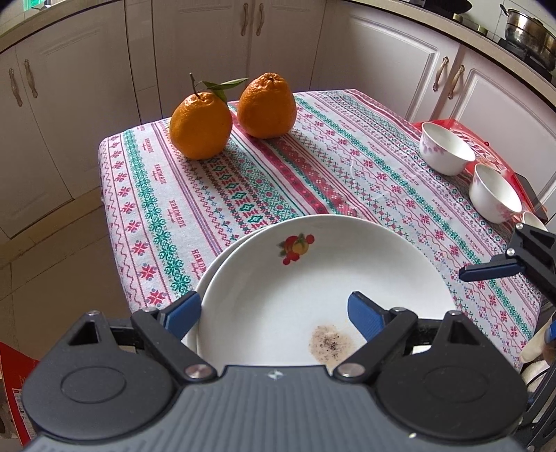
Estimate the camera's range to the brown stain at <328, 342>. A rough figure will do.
It's roughly 16 cm from the lens.
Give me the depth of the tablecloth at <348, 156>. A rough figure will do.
That's 35 cm.
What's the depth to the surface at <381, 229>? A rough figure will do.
Maybe 17 cm.
